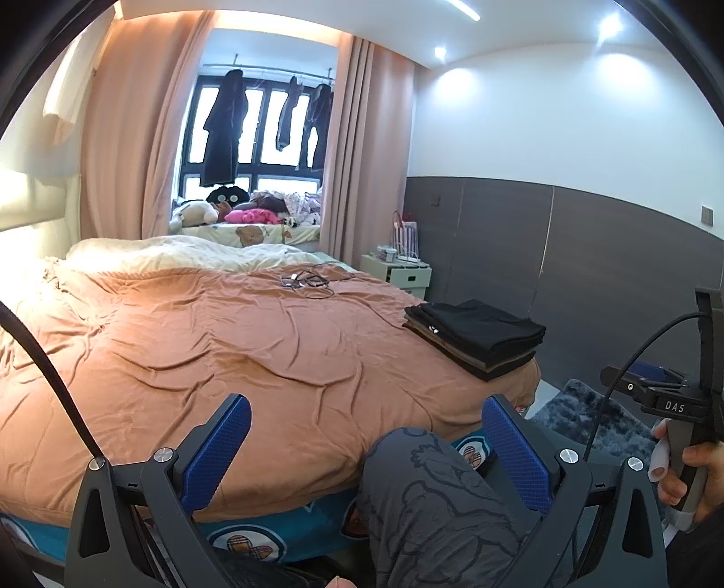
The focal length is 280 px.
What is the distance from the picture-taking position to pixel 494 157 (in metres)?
1.526

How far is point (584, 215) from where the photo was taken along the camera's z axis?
111.4cm

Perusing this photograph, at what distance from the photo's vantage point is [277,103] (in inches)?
84.64

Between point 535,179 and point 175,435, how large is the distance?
196.2 cm

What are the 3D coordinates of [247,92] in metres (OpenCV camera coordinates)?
(-1.184, -2.232, 1.969)

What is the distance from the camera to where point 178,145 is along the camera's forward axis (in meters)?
1.264

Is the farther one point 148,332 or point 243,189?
point 243,189

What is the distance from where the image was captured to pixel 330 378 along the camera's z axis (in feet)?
1.901

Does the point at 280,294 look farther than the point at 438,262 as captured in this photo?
No

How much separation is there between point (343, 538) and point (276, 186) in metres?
2.926

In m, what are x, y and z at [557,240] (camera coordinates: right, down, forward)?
(1.122, -0.419, 1.296)

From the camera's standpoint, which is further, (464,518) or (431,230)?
(431,230)

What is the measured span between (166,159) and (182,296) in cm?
105.8

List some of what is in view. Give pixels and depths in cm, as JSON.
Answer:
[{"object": "orange cover", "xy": [217, 362], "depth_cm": 58.7}]

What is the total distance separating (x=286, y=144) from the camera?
2.104 meters

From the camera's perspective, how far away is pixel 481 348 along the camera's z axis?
61.6 cm

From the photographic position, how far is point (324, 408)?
49.2cm

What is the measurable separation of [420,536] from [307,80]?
10.151 ft
